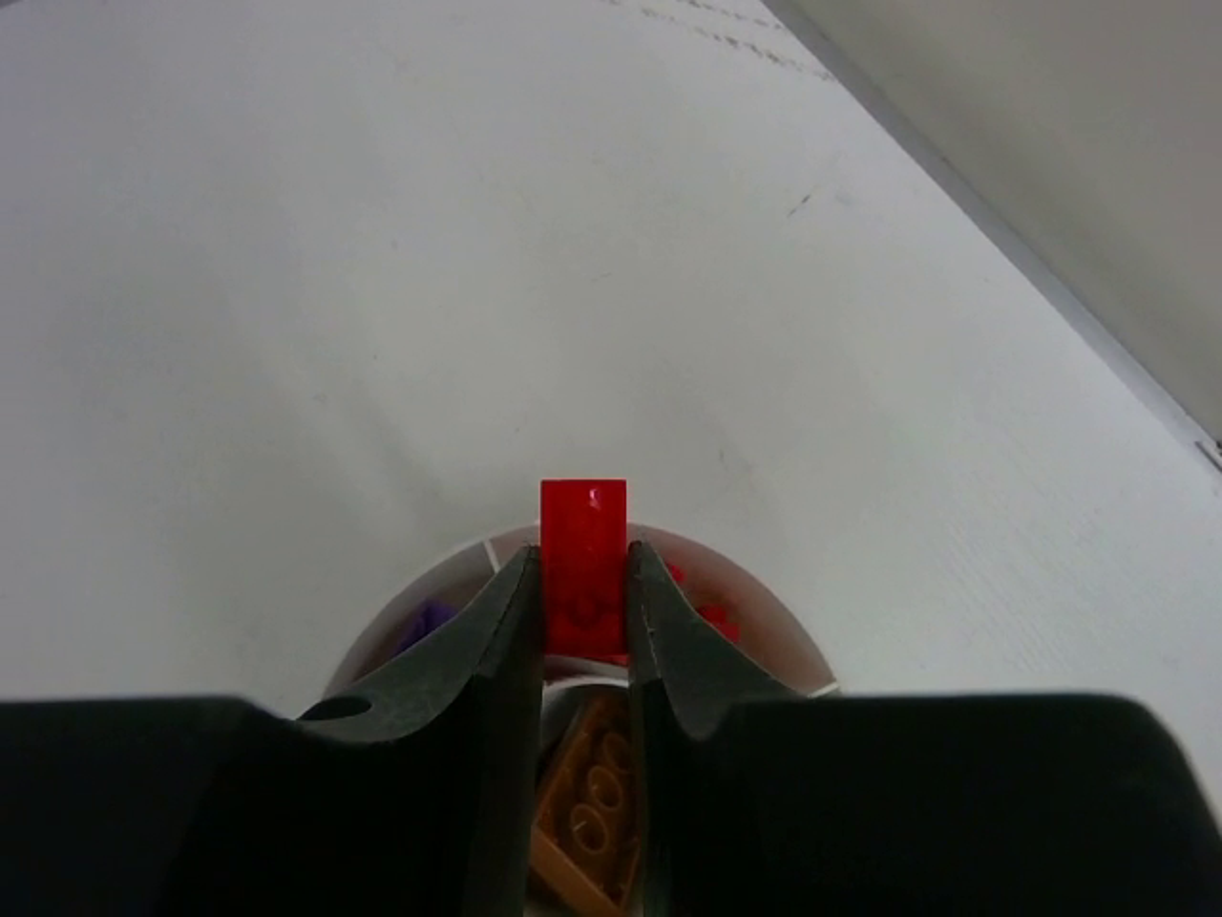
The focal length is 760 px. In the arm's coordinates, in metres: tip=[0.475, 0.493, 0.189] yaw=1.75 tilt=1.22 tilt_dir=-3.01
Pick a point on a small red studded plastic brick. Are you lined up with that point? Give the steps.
Small red studded plastic brick: pixel (583, 514)
Going straight down, the gripper lands at: (588, 561)
Error right in the image ≈ -0.002 m
Error up in the image ≈ 0.006 m
Image right, in the arm's axes = (cos(yaw), sin(yaw)) = (cos(1.75), sin(1.75)) = (-0.178, 0.984)
Image up, in the arm's axes = (-sin(yaw), cos(yaw)) = (-0.984, -0.178)
Move = error right · image right + error up · image up = -0.002 · (-0.178, 0.984) + 0.006 · (-0.984, -0.178) = (-0.006, -0.003) m
Target = tip + move = (0.475, 0.493) + (-0.006, -0.003) = (0.469, 0.490) m
Length of the move = √((-0.006)² + (-0.003)²) = 0.007 m
Lined up (within 0.02 m)? 0.007 < 0.02, so yes
